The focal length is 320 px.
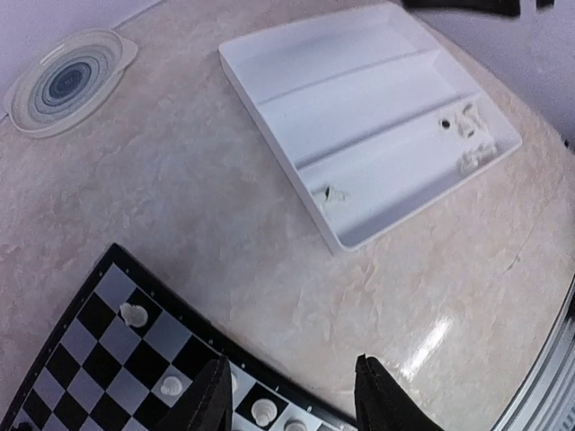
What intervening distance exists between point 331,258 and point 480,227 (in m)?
0.167

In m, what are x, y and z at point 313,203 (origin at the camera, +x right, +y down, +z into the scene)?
(0.020, -0.011, 0.264)

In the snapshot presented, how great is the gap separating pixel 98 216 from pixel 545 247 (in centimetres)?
49.9

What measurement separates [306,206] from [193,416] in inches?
9.36

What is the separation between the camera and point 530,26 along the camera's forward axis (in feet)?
1.083

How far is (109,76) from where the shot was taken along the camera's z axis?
0.328m

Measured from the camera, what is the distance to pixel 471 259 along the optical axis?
283 mm

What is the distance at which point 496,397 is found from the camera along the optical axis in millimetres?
235

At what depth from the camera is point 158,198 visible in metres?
0.290

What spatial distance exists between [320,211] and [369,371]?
18.1 centimetres

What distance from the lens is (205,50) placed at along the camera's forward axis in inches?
14.17

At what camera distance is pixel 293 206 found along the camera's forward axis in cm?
29.3

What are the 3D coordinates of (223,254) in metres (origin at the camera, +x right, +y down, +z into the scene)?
(-0.057, 0.034, 0.275)

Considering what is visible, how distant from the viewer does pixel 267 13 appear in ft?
1.285

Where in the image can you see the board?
[90, 350]

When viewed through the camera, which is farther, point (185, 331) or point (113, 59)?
point (113, 59)

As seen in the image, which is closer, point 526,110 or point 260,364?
point 260,364

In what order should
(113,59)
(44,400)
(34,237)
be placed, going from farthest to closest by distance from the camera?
1. (113,59)
2. (34,237)
3. (44,400)
